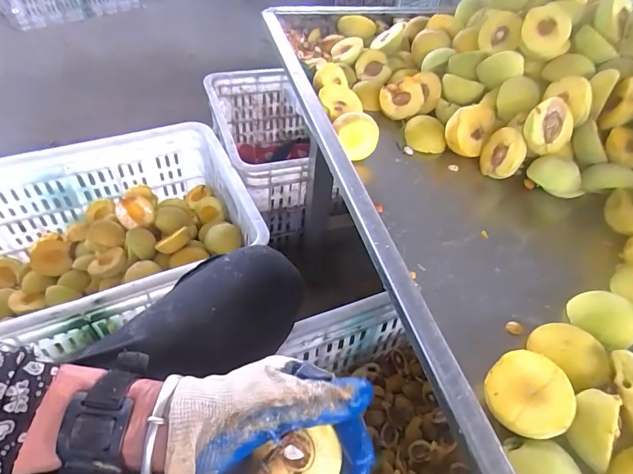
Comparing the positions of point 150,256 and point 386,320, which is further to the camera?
point 150,256

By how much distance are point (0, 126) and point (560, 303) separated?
1.686 meters

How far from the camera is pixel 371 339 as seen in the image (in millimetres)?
603

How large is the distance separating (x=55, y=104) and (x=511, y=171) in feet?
5.367

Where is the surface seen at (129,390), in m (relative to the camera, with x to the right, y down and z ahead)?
(-0.116, 0.095, 0.251)

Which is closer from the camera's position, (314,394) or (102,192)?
(314,394)

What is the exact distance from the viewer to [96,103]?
159.8 centimetres

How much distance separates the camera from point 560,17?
51.2 centimetres

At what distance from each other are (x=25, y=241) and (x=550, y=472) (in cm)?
90.9

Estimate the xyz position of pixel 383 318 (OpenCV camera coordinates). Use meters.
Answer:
(0.095, 0.115, 0.572)

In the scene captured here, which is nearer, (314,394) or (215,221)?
(314,394)

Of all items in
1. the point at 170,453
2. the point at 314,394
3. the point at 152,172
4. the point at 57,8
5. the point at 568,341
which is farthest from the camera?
the point at 57,8

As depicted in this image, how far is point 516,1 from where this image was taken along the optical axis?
0.583 metres

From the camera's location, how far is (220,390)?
25.5 centimetres

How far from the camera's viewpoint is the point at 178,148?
0.818m

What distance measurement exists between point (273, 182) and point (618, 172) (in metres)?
0.522

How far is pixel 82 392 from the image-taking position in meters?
0.246

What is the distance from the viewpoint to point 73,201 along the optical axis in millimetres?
782

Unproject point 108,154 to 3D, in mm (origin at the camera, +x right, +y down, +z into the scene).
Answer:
(-386, -153, 753)

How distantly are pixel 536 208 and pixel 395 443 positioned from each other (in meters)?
0.394

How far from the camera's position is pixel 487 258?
44.6 centimetres

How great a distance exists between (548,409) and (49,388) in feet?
1.091

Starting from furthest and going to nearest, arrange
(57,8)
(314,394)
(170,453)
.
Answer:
1. (57,8)
2. (314,394)
3. (170,453)
